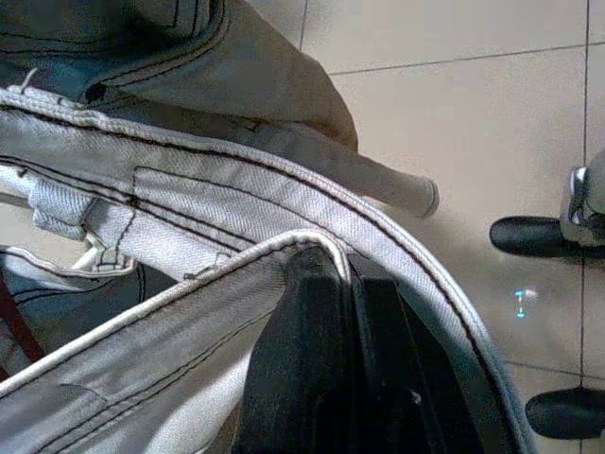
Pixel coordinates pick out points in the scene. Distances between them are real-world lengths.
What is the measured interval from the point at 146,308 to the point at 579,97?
80.2 centimetres

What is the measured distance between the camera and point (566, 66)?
676 mm

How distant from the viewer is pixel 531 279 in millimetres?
644

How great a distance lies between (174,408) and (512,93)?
0.786 m

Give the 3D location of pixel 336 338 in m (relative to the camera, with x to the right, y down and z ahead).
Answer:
(0.005, 0.019, 0.066)

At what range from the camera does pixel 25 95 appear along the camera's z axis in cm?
9.4

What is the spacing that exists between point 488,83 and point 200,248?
2.529 feet

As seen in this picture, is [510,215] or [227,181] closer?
[227,181]

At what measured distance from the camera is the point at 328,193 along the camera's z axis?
0.332 feet

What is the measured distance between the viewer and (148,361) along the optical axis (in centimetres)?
9.8

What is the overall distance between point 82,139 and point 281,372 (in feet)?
0.249

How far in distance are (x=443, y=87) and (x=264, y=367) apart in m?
0.803

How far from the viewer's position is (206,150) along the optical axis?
4.07 inches

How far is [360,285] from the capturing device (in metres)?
0.080

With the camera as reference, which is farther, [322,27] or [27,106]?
[322,27]

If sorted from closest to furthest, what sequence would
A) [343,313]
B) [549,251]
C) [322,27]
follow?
[343,313]
[549,251]
[322,27]

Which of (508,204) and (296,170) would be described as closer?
(296,170)

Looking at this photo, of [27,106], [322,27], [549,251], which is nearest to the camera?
[27,106]

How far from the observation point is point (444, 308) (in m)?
0.090

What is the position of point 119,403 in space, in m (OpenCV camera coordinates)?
(-0.051, 0.049, 0.104)

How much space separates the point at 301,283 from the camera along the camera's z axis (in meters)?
0.077

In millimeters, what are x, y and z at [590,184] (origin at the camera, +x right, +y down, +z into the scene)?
(272, -39, 363)

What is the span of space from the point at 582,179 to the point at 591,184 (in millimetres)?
17
